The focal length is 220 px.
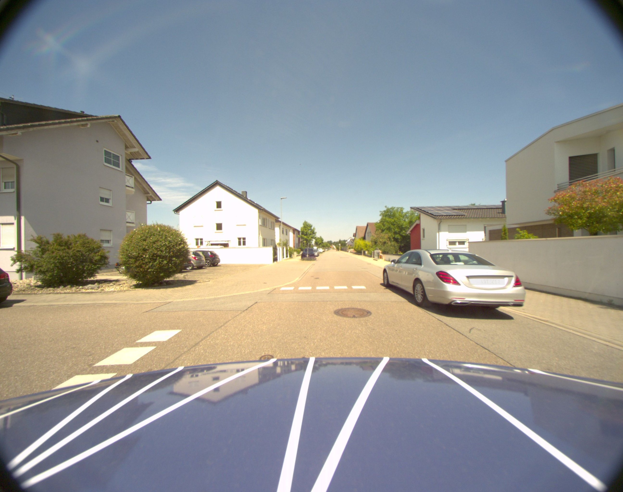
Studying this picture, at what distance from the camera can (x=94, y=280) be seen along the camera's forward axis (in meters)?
9.89

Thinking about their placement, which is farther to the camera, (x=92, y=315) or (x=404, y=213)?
(x=404, y=213)

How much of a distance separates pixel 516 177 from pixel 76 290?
22.9 metres

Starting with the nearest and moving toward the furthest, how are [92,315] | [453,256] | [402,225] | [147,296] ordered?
[92,315] → [147,296] → [453,256] → [402,225]

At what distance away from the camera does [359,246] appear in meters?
47.7

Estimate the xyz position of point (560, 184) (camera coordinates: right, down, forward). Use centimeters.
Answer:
(1203, -309, 1063)

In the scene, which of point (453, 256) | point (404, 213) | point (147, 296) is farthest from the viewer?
point (404, 213)

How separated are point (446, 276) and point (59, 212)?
62.8 feet

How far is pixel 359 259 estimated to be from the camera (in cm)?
3171

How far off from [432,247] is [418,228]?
17.4 feet

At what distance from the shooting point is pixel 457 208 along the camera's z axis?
25206mm

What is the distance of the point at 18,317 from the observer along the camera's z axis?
601 cm

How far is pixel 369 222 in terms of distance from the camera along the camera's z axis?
60.0 meters

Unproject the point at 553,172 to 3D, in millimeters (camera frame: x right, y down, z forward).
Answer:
(11863, -3720, 10763)

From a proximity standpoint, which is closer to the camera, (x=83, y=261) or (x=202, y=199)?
(x=83, y=261)

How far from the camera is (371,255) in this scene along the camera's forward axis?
33.2 metres

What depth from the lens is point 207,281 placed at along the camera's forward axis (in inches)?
455

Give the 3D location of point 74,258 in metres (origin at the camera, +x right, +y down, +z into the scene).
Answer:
(-9.72, 0.40, 8.93)

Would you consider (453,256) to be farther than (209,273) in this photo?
Yes

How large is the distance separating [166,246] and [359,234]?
70.6 metres

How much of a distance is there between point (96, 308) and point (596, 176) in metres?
20.9

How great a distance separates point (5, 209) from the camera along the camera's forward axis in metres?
11.1

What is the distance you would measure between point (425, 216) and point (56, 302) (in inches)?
1085
